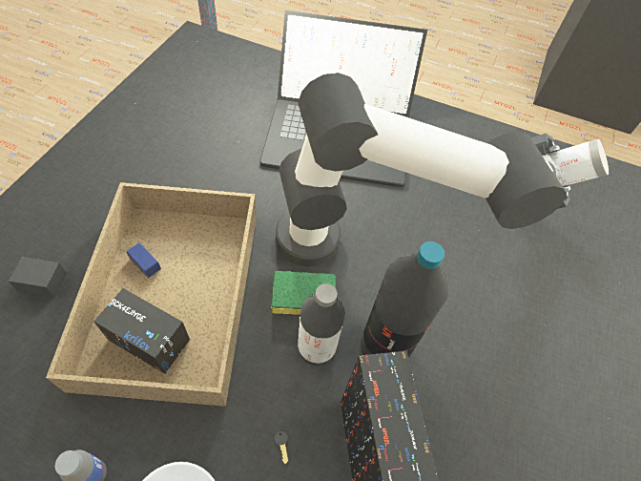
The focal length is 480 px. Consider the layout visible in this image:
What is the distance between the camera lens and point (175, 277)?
0.883 m

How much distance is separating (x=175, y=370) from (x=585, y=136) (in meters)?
2.228

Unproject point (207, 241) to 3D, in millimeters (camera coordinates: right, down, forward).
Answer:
(-223, 3, 931)

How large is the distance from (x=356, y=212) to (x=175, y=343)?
45.1 centimetres

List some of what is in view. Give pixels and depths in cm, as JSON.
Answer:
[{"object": "box", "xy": [143, 330], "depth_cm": 74.0}, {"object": "bottle", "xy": [320, 325], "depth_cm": 68.8}, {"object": "sponge", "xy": [296, 289], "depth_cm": 85.8}]

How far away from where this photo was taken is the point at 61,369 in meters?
0.725

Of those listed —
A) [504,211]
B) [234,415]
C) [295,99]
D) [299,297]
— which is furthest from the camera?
[295,99]

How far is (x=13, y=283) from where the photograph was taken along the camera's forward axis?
821 millimetres

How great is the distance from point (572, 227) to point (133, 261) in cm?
89.8

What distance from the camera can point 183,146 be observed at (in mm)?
1071

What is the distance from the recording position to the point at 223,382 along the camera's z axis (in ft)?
2.359

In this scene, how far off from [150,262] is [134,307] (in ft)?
0.406

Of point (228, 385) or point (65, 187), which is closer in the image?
point (228, 385)

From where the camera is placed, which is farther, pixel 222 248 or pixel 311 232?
pixel 222 248

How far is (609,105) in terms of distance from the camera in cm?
224.4

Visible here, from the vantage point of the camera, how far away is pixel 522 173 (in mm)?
663

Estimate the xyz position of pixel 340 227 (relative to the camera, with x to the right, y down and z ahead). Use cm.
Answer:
(3.8, -2.5, 93.8)

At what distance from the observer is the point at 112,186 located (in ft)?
3.260
